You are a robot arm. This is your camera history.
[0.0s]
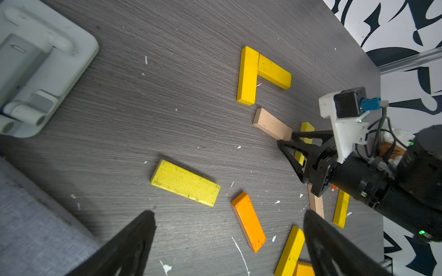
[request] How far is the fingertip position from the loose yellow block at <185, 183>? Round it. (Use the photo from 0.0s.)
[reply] 11 cm
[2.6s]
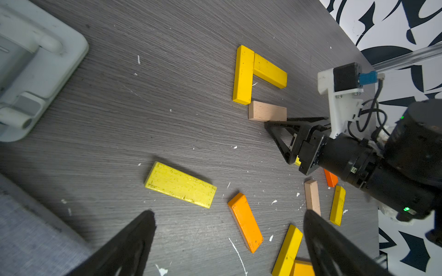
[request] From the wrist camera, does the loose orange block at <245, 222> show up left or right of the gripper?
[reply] Right
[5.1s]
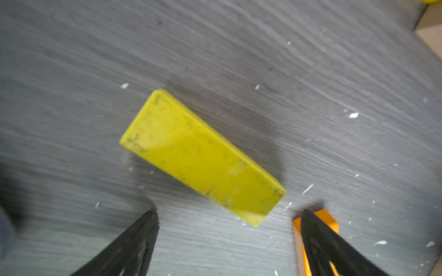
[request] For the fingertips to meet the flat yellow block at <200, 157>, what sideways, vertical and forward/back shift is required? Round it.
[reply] 1 cm to the left, 4 cm up, 0 cm back
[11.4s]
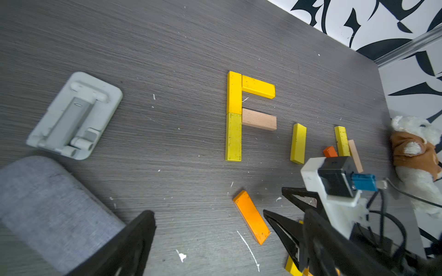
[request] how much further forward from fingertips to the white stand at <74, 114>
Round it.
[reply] 13 cm
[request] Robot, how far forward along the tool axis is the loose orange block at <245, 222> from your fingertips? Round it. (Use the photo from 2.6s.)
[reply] 9 cm
